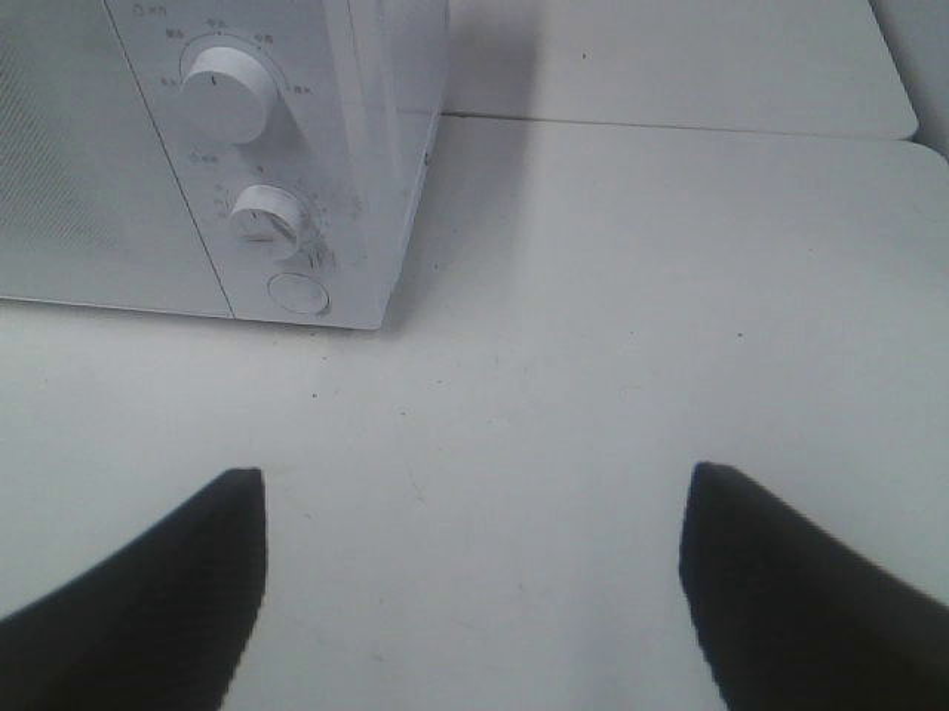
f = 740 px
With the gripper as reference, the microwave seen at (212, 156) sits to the left.
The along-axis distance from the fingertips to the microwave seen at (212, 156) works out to 10.5 in.
